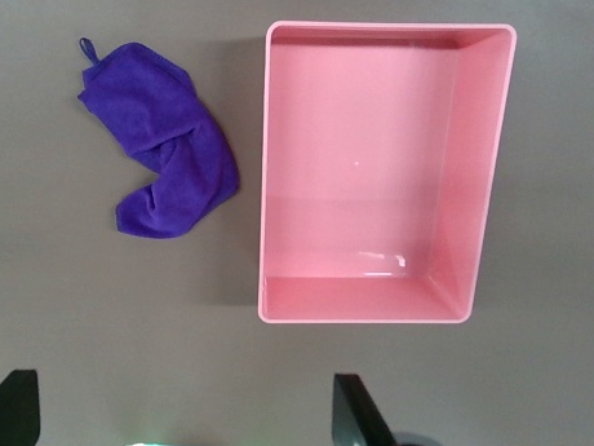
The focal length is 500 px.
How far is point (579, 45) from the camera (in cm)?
57.2
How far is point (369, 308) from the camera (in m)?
0.585
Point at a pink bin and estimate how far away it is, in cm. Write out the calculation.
Location: (382, 114)
Endpoints: (263, 169), (492, 176)
Size in the image = √((492 - 263)² + (176 - 169)²) = 229 px
Actual size ≈ 25.0 cm
Depth = focal length × actual size / size in the image = 500 × 25.0 / 229 = 54.6 cm
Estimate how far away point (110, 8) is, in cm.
56.2
